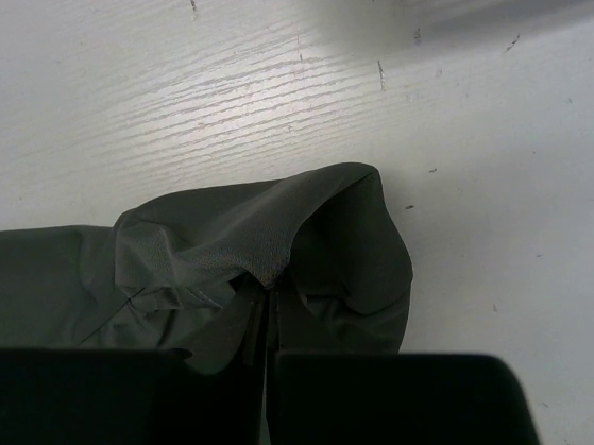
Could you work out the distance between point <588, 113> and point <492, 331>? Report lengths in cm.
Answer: 12.3 centimetres
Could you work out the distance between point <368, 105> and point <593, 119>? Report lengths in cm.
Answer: 11.2 centimetres
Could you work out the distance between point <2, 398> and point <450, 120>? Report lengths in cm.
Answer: 21.9 centimetres
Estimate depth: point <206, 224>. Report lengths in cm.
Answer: 21.3 centimetres
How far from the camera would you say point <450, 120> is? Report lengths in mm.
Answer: 214 millimetres
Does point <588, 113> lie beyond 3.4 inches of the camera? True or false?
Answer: true
